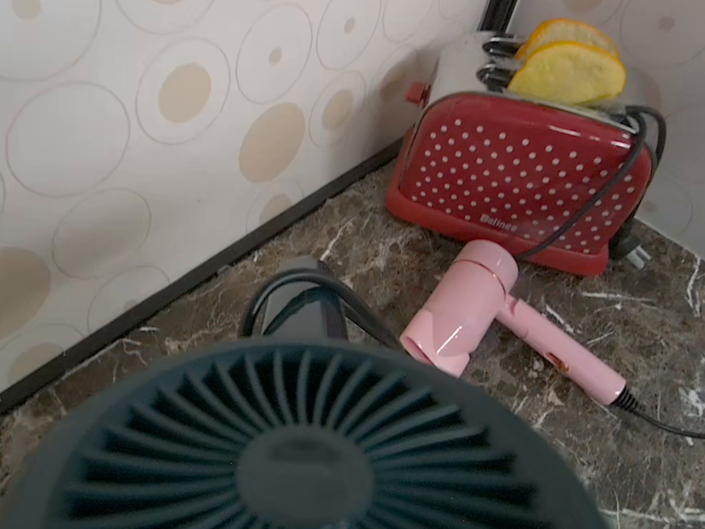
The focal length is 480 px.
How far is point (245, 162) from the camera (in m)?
0.574
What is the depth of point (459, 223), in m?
0.607
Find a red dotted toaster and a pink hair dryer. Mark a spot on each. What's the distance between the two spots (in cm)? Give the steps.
Red dotted toaster: pixel (517, 172), depth ≈ 53.1 cm
Pink hair dryer: pixel (469, 302), depth ≈ 50.2 cm
Gap across the image ≈ 14.6 cm
Depth gap = 53.1 - 50.2 = 2.9 cm
Distance = √(gap across the image² + depth gap²) = √(14.6² + 2.9²) = 14.9 cm
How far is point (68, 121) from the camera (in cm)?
39.1
